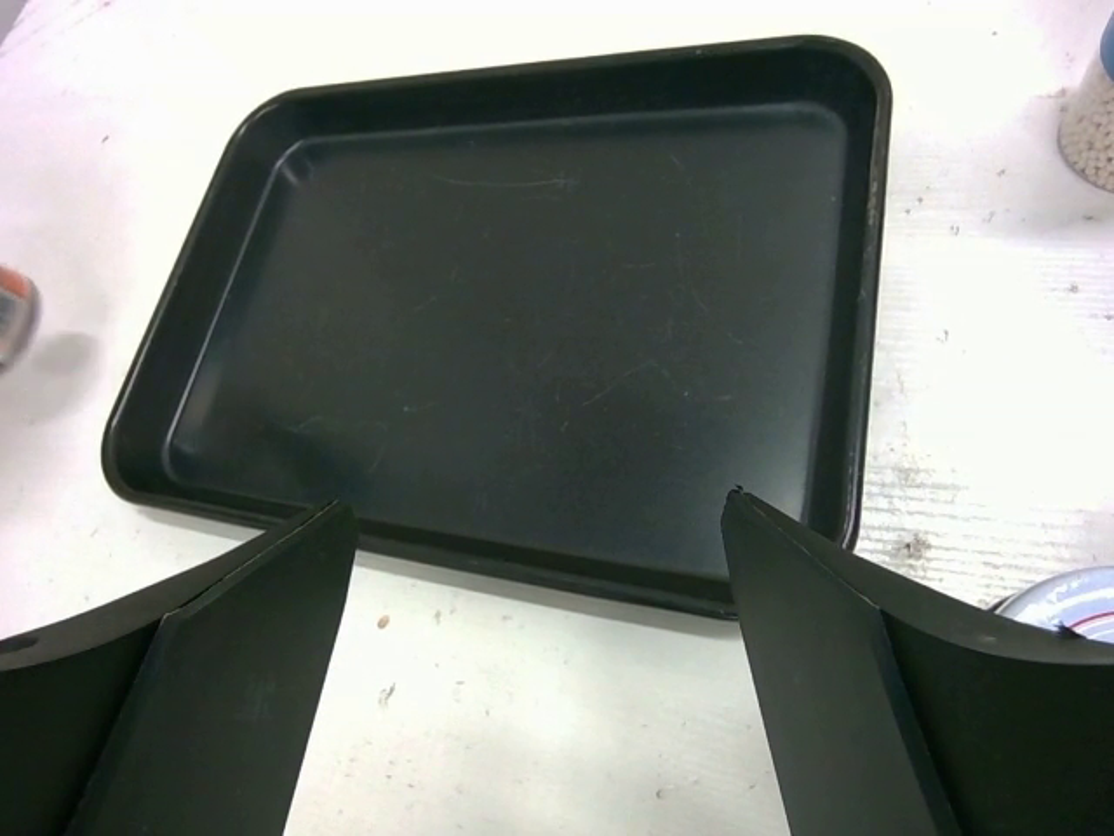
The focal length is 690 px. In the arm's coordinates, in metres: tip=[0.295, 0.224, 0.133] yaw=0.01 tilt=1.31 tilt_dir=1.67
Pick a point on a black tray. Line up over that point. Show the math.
Black tray: pixel (512, 312)
Going straight down, the gripper lands at: (638, 589)
Offset right in the image: about -0.054 m
Offset up in the image: about 0.130 m
Image right, in the arm's axes = (cos(yaw), sin(yaw)) = (cos(0.01), sin(0.01)) = (1.000, 0.010)
Image up, in the arm's axes = (-sin(yaw), cos(yaw)) = (-0.010, 1.000)
Move = offset right * image right + offset up * image up = -0.054 * (1.000, 0.010) + 0.130 * (-0.010, 1.000) = (-0.055, 0.129) m
Goal = tip + move = (0.295, 0.224) + (-0.055, 0.129) = (0.240, 0.353) m
Length of the move = sqrt((-0.055)^2 + 0.129^2) = 0.140 m
Lined up already (within 0.02 m)? 0.140 >= 0.02, so no
